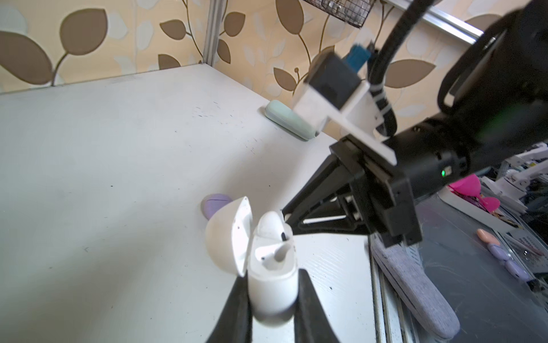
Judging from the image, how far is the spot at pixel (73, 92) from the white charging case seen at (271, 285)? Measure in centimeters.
55.2

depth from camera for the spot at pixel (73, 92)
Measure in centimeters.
38.9

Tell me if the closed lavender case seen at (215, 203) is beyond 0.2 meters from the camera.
Yes

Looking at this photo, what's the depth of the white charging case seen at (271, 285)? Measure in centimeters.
6.8

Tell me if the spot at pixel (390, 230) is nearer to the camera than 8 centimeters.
No

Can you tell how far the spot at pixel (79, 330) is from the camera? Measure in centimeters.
18.1

